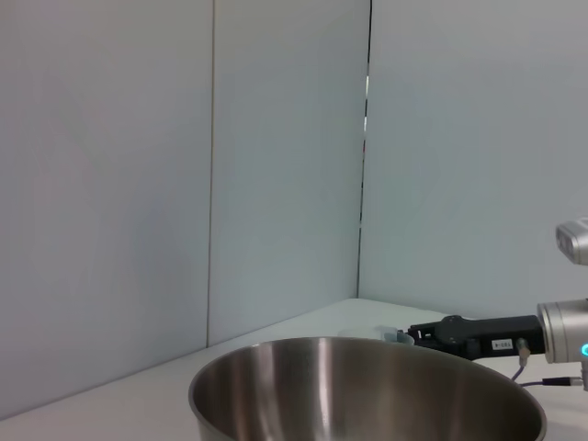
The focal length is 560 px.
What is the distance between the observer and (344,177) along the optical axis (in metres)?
0.965

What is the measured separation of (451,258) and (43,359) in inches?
25.36

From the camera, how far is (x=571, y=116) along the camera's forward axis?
812 mm

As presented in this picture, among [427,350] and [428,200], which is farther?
[428,200]

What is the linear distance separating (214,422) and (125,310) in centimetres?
25.8

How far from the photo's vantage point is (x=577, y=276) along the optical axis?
2.690 ft

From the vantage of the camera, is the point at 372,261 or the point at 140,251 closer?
the point at 140,251

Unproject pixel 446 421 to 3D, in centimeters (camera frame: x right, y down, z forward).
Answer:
(11.9, 14.9, 42.4)

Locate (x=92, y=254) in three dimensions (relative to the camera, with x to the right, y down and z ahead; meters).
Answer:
(-0.194, 0.032, 0.558)

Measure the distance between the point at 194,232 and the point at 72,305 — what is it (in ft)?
0.570

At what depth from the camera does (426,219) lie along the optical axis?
0.951 meters

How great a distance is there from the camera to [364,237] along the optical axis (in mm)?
1023

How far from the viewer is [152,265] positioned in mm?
622

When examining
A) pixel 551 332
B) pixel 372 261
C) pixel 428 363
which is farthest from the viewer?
pixel 372 261

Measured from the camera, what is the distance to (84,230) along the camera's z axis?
1.795ft

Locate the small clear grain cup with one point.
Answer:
(391, 338)

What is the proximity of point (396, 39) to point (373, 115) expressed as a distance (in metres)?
0.131

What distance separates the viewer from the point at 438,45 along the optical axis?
3.031ft
